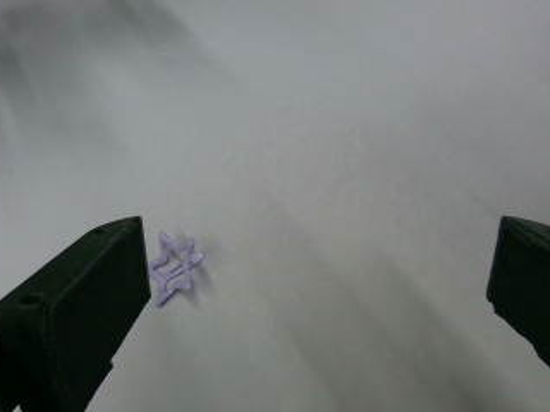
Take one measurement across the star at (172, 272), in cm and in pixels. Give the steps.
Physical span ≈ 2.8 cm
Edges: (162, 304), (183, 239)
Apparent span = √((183 - 162)² + (304 - 239)²) = 68 px
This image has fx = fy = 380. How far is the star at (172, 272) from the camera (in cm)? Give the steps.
Depth = focal length × physical span / apparent span = 380 × 2.8 / 68 = 15.6 cm
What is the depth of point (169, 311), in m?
0.143
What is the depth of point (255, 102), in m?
0.197
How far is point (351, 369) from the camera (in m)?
0.124
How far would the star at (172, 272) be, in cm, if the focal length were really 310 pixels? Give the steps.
Depth = focal length × physical span / apparent span = 310 × 2.8 / 68 = 12.8 cm
